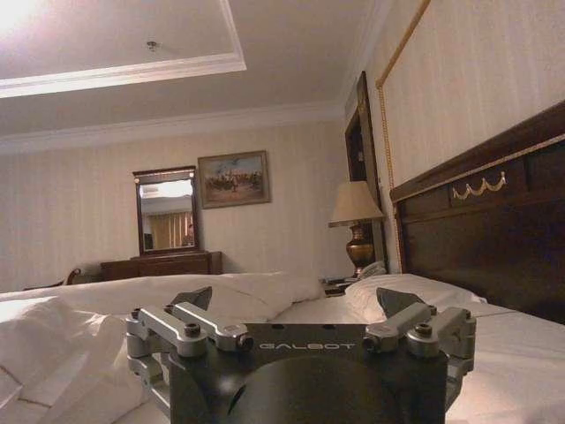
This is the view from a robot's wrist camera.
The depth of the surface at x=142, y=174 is 3.86 meters.
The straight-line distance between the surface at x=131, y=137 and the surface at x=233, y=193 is 1.36 meters.
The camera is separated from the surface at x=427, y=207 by 1.64 meters.
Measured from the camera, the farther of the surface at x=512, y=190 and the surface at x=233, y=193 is the surface at x=233, y=193.
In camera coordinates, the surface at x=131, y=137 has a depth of 3.96 meters.
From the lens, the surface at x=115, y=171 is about 3.93 meters away.
